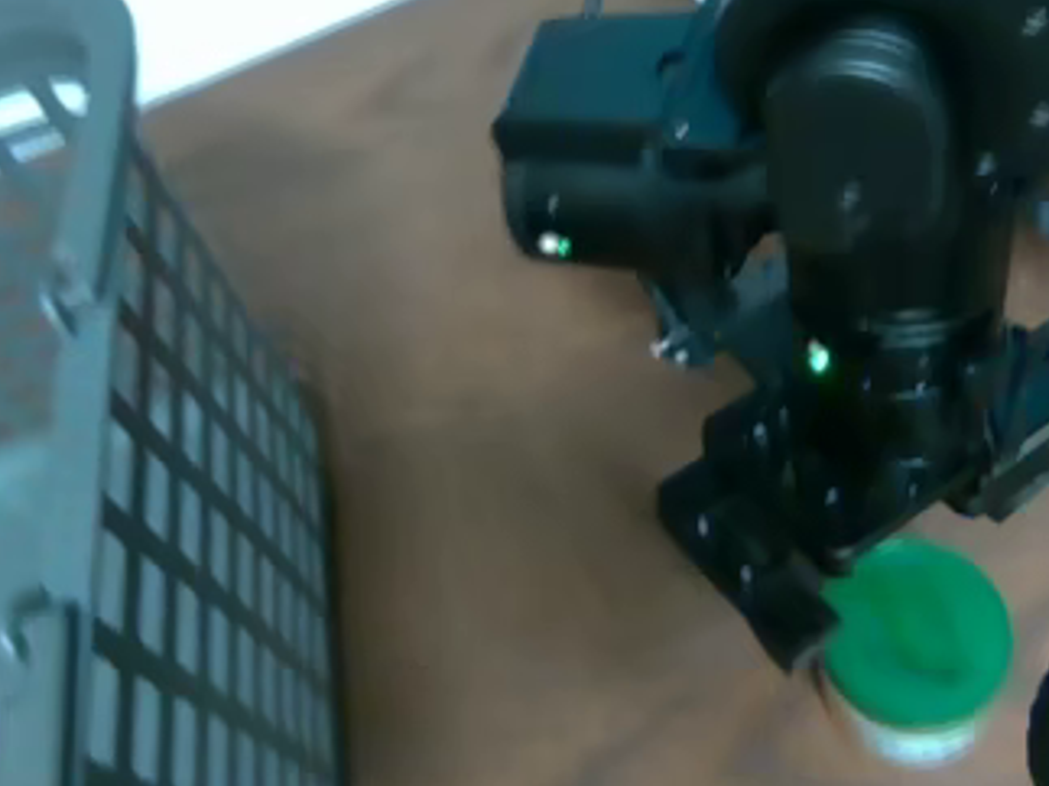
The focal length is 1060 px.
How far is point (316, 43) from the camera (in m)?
0.77
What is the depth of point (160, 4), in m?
0.73
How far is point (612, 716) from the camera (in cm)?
46.6
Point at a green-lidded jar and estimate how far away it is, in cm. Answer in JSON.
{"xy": [914, 660], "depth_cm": 37.2}
